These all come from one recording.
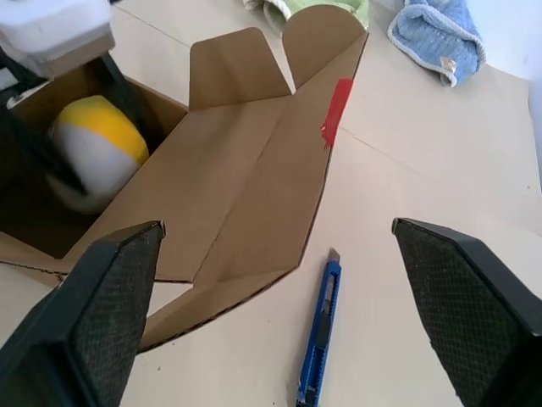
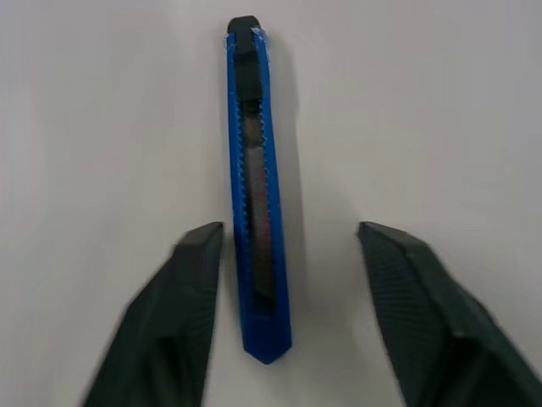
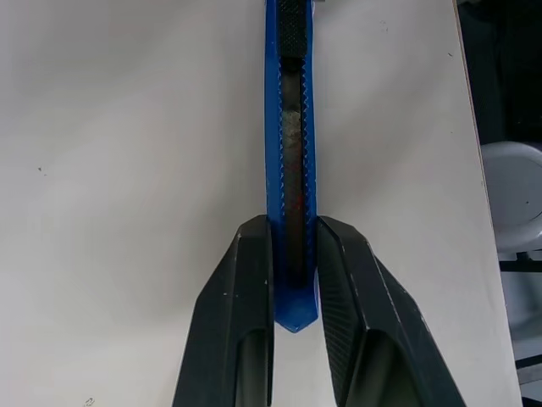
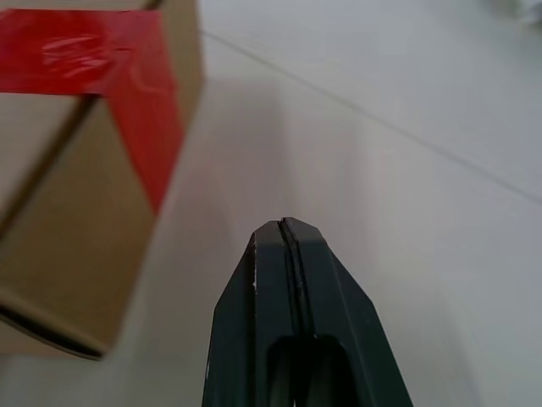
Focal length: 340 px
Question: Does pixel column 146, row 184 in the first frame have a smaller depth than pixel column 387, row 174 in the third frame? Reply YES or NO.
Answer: NO

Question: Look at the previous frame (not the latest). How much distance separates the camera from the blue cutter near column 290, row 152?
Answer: approx. 9.4 cm

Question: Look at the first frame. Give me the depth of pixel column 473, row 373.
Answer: approx. 6.5 cm

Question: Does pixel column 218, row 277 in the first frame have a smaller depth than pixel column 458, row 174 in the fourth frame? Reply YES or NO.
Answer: YES

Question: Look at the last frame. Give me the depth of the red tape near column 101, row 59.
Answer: approx. 9.5 cm

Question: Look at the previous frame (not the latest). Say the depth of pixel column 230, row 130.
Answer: approx. 10.4 cm

